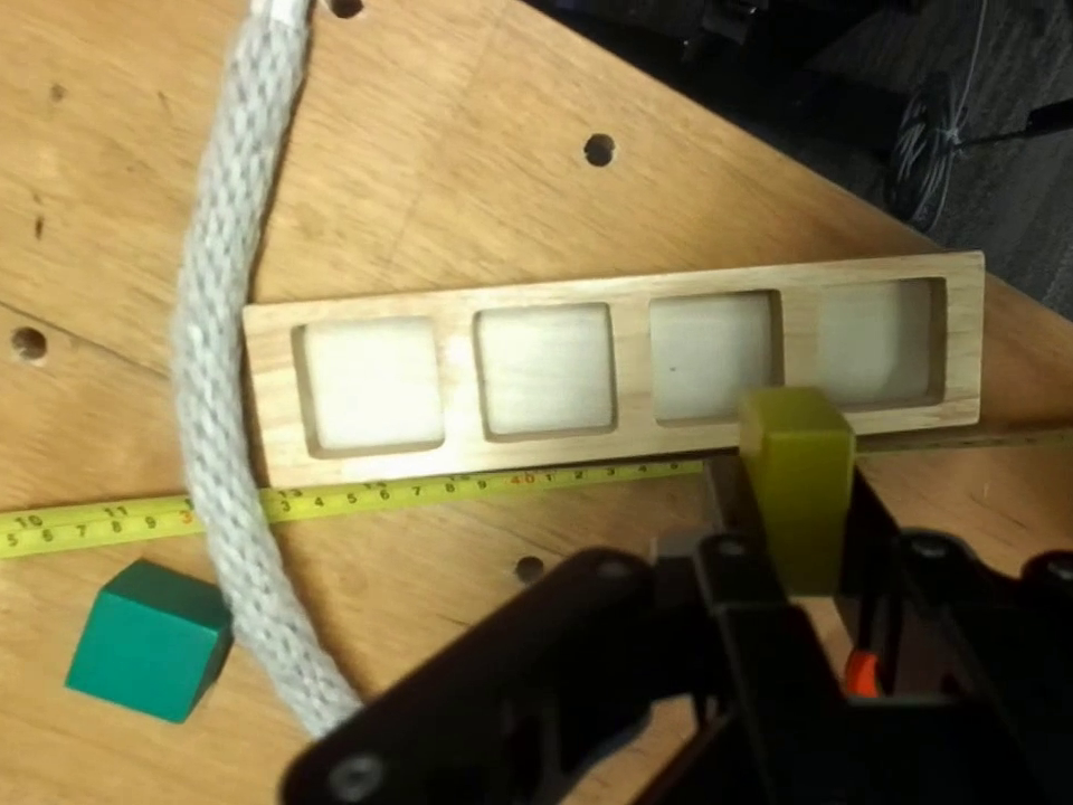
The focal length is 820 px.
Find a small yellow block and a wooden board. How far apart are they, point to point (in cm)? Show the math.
Small yellow block: at (798, 437), depth ≈ 14.6 cm
Wooden board: at (580, 370), depth ≈ 24.3 cm
Gap across the image ≈ 4.8 cm
Depth gap = 24.3 − 14.6 = 9.7 cm
Straight-line distance = √(gap across the image² + depth gap²) = √(4.8² + 9.7²) = 10.8 cm
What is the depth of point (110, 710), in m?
0.255
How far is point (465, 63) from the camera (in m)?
0.227
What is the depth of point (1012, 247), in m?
1.133
